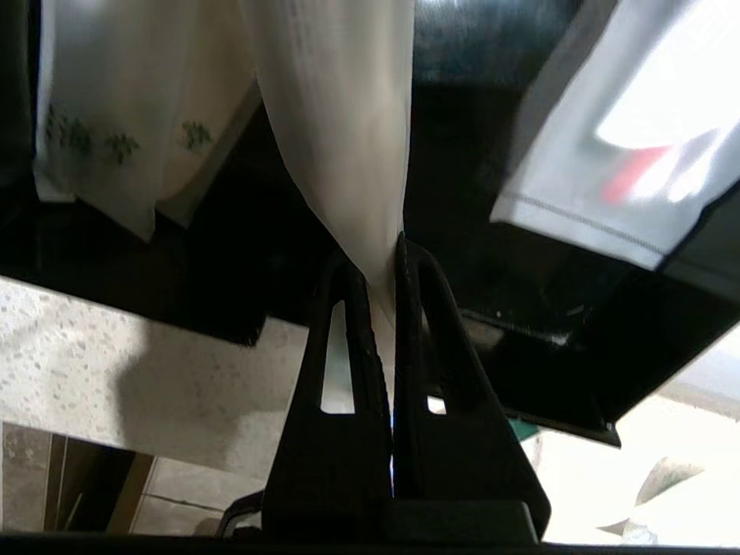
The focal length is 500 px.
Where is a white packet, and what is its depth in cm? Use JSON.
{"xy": [116, 41], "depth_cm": 11.8}
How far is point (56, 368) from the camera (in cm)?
22.2
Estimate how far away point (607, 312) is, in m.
0.179
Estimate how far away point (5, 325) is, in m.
0.207
